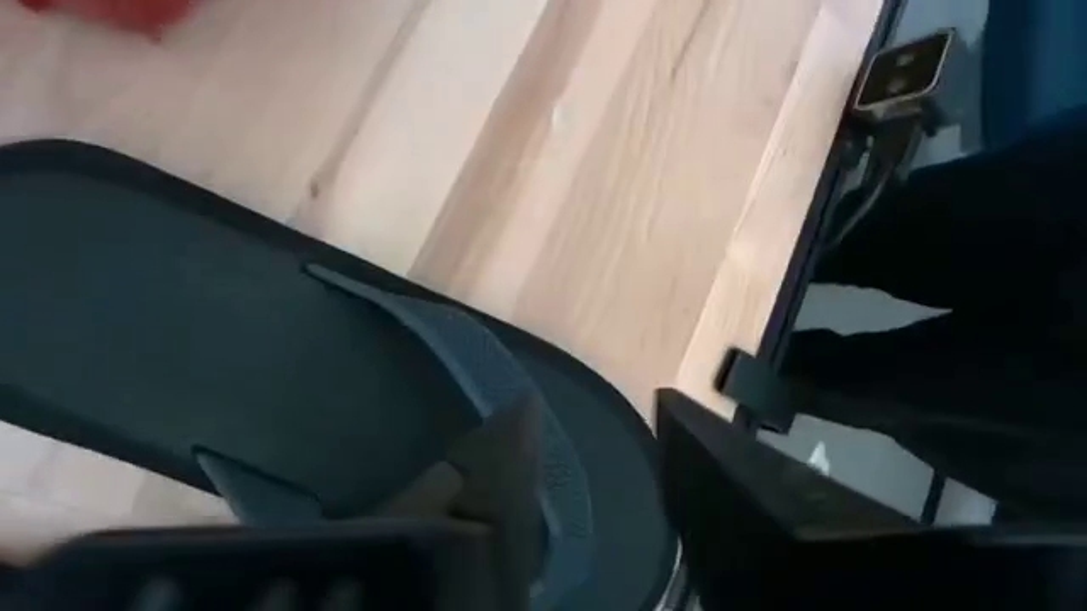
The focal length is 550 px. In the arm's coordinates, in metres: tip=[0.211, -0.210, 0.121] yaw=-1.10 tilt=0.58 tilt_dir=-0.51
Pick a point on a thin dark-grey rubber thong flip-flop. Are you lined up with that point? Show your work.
Thin dark-grey rubber thong flip-flop: at (255, 365)
Spot straight below the gripper: (427, 349)
Error right in the picture ≈ -0.061 m
Error up in the picture ≈ -0.003 m
Picture right, in the arm's axes = (cos(yaw), sin(yaw)) = (cos(-1.10), sin(-1.10)) = (0.454, -0.891)
Picture up, in the arm's axes = (-sin(yaw), cos(yaw)) = (0.891, 0.454)
Move = error right × picture right + error up × picture up = -0.061 × (0.454, -0.891) + (-0.003) × (0.891, 0.454) = (-0.030, 0.053) m
New position = tip + move = (0.211, -0.210) + (-0.030, 0.053) = (0.181, -0.157) m
Length of the move = √((-0.030)² + 0.053²) = 0.061 m
Lined up (within 0.02 m)? 0.061 ≥ 0.02, so no
